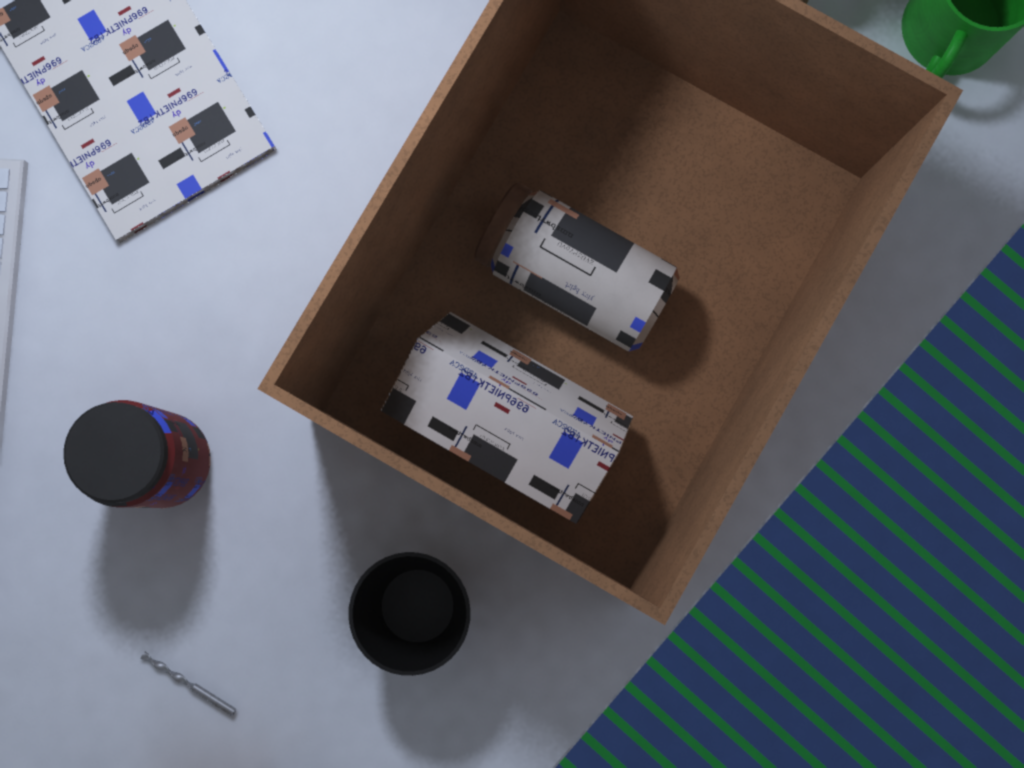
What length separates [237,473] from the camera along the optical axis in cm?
106.4

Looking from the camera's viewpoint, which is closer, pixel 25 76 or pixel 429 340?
pixel 429 340

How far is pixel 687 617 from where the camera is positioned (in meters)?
1.782

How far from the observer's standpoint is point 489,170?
108.5cm

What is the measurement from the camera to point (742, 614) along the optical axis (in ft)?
5.847

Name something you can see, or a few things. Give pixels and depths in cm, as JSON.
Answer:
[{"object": "jar", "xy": [136, 456], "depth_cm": 92.7}]

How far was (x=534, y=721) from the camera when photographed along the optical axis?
3.426 ft

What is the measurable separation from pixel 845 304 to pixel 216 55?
55.3 cm

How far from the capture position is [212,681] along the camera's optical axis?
1.048 meters

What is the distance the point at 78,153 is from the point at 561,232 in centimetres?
40.4

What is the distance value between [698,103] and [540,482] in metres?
0.353

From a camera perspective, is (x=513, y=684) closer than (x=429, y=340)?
No

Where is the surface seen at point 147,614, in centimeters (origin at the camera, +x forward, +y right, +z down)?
(105.3, -29.0, 18.3)

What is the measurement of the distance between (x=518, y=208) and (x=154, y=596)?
1.383 ft

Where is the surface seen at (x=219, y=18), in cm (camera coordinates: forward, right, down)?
(110.1, -24.3, -30.4)

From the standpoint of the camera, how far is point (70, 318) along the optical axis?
1.076 meters

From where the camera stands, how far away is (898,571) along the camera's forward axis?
5.865 ft
